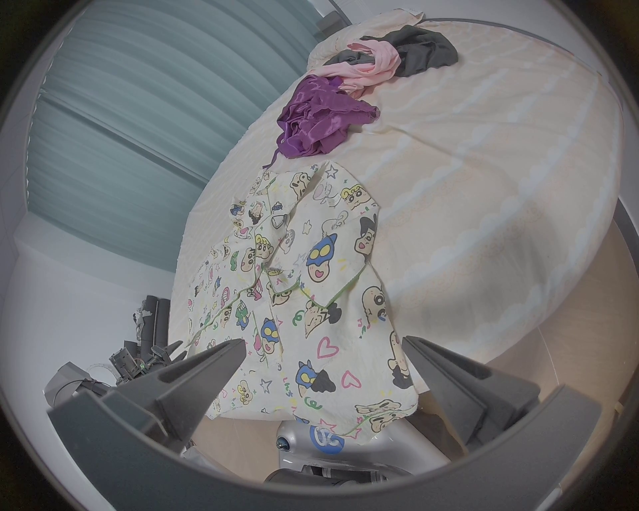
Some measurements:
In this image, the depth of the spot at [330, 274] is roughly eighteen centimetres.
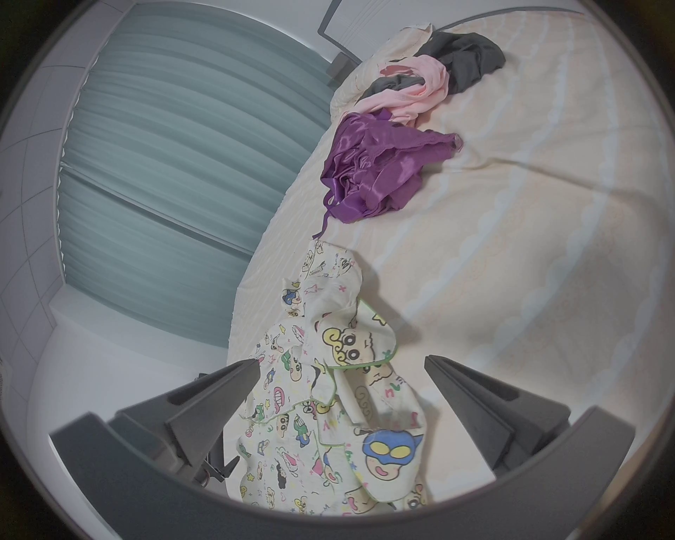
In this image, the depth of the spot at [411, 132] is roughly nineteen centimetres.
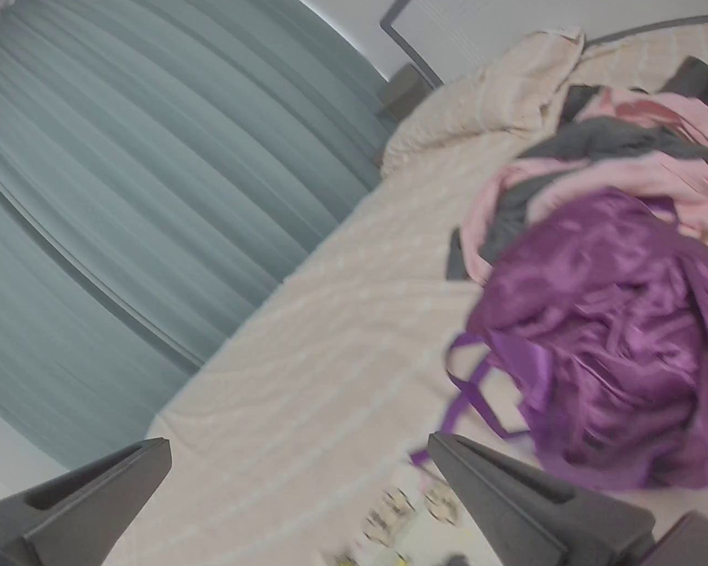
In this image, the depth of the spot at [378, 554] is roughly eighteen centimetres.
